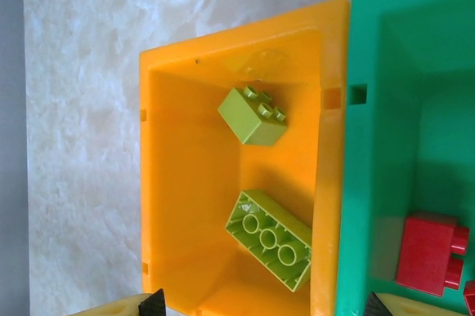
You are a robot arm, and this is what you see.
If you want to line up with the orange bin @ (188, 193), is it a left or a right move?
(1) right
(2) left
(2) left
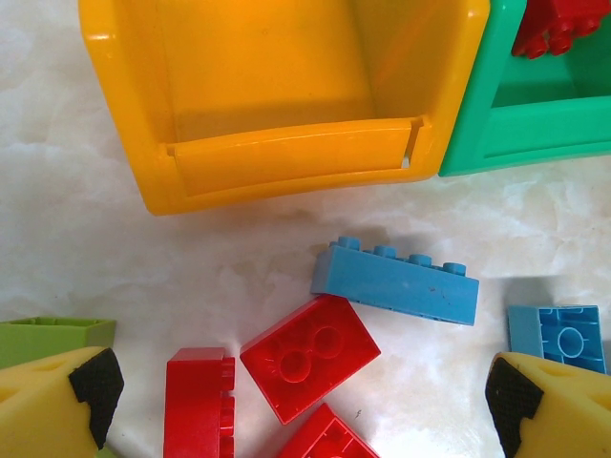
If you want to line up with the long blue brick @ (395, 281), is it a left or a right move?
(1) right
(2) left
(1) right
